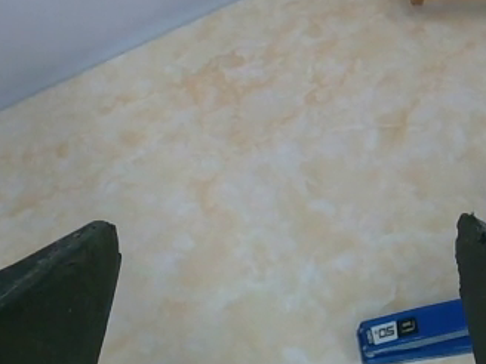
From the jaws, how far left or right is the blue stapler seen at column 428, row 332?
A: left by 106 millimetres B: right by 106 millimetres
B

How far back from the lens is the blue stapler seen at column 428, row 332?
A: 897 millimetres B: 421 millimetres
B

